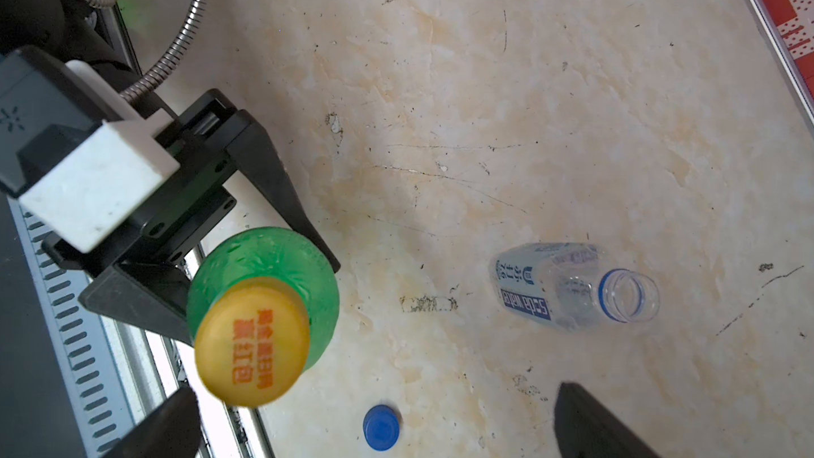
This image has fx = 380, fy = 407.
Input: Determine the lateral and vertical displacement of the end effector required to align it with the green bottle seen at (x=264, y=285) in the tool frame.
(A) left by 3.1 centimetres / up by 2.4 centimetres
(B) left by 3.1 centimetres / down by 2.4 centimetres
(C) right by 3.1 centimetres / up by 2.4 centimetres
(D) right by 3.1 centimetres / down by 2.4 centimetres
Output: (A) left by 3.1 centimetres / up by 2.4 centimetres
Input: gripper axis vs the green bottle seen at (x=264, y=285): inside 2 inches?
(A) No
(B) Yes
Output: (B) Yes
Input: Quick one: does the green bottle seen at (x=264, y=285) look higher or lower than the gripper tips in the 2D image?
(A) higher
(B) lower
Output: (A) higher
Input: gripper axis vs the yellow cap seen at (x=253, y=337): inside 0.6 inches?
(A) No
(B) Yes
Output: (A) No
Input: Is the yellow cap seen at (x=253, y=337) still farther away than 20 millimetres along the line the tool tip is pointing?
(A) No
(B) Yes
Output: (A) No
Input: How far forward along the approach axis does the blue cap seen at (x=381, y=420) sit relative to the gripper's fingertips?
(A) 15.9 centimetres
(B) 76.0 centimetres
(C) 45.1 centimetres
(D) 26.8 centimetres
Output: (A) 15.9 centimetres
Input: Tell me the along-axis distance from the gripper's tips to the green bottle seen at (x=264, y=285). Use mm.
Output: 17 millimetres
